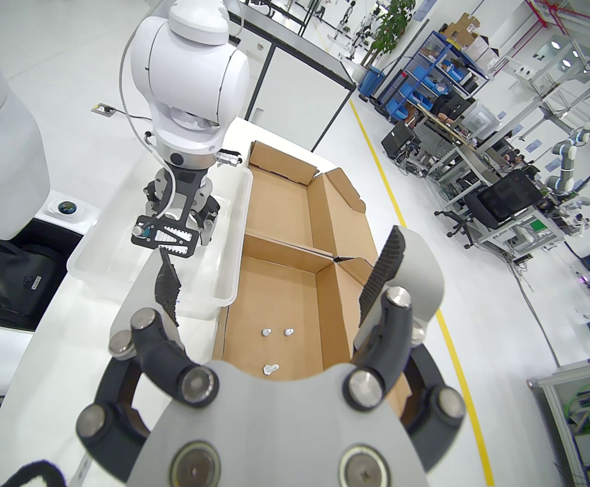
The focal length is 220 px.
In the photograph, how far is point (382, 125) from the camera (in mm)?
4546

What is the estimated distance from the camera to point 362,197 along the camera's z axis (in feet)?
7.986

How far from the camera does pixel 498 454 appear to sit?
4.205 feet

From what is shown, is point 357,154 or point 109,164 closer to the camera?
point 109,164

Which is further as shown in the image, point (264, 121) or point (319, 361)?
point (264, 121)

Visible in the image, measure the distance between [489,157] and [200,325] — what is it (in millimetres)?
5125

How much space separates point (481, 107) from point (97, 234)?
16.774ft

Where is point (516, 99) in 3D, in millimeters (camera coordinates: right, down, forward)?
(5219, -3056, 4431)

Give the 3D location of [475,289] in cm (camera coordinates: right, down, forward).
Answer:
(216.7, 61.3, 238.7)

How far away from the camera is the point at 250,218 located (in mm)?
527

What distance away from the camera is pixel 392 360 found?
0.064m

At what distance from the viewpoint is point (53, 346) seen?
0.261 metres

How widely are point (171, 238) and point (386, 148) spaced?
4.155 meters

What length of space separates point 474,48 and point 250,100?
5976 millimetres

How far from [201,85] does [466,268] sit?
131.86 inches

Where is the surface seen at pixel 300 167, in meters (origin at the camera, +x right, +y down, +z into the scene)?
(0.044, -0.206, 0.669)

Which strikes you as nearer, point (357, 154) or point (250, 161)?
point (250, 161)

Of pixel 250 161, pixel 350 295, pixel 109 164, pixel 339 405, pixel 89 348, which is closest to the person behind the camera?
pixel 339 405

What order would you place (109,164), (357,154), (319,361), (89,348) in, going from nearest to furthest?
1. (89,348)
2. (319,361)
3. (109,164)
4. (357,154)

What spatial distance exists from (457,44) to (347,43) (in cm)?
242.3

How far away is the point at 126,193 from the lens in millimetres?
353

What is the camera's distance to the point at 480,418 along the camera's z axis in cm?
140.8

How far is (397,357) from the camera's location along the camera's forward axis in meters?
0.065
